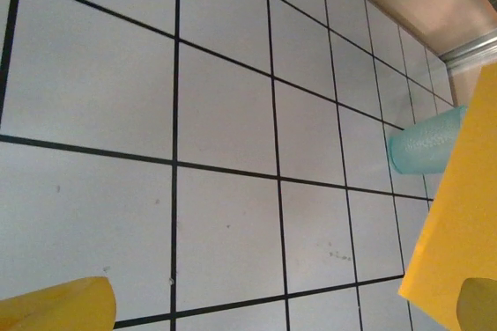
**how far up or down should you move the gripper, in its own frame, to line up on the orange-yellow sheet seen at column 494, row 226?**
48 mm down.

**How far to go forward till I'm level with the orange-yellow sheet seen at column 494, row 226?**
Approximately 97 mm.

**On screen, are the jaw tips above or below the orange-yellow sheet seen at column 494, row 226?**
Below.

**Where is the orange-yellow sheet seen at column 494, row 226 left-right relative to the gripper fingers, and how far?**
123 mm to the right.

